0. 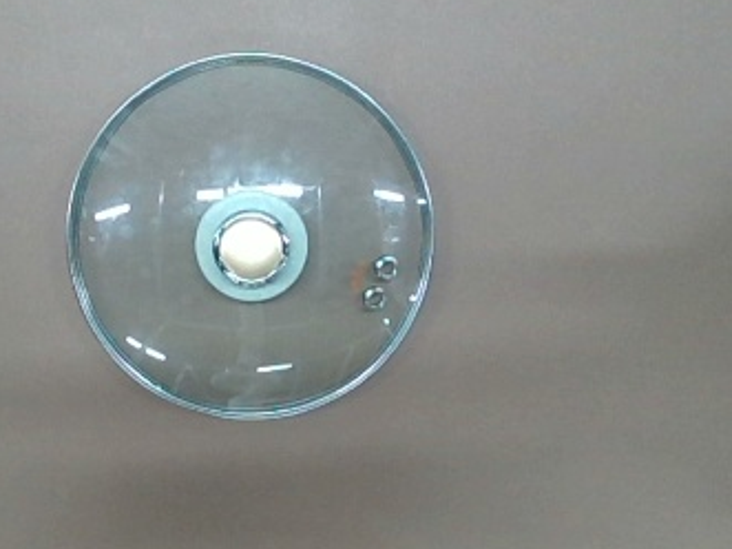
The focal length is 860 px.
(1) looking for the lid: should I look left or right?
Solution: Left.
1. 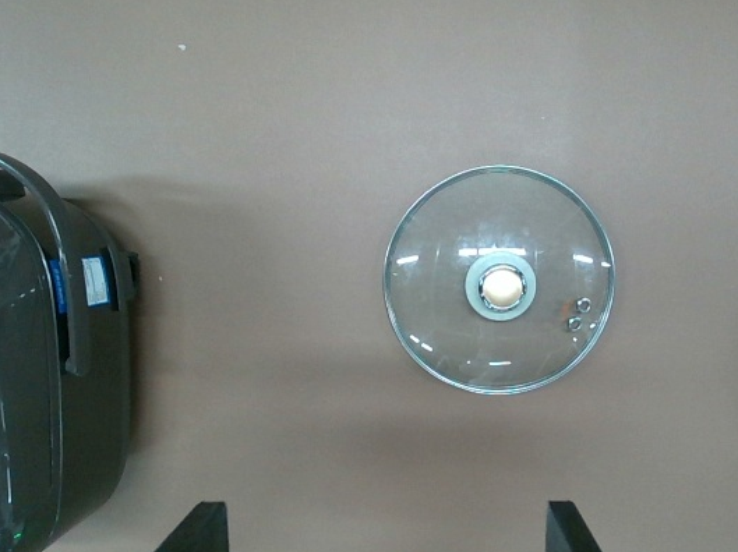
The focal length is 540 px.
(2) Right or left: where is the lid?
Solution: Right.
